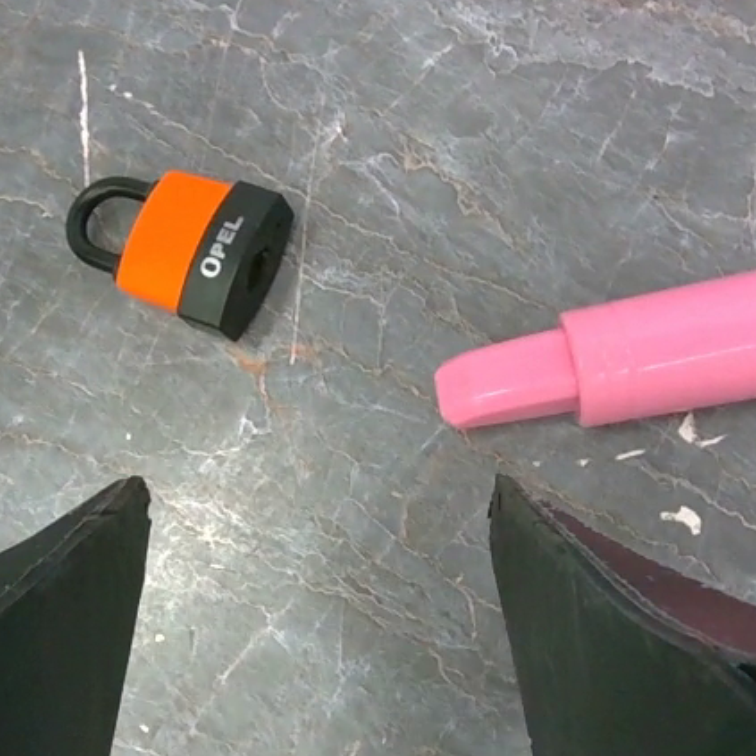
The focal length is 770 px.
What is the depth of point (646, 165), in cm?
23.3
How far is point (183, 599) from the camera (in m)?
0.232
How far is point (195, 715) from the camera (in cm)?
22.5
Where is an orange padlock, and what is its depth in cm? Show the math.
Location: (210, 233)
Edge pixels: (148, 302), (199, 176)
Size in the image = √((199 - 148)² + (302 - 176)²) = 136 px
Actual size ≈ 4.2 cm
Distance from the camera = focal length · actual size / size in the image = 770 · 4.2 / 136 = 23.8 cm
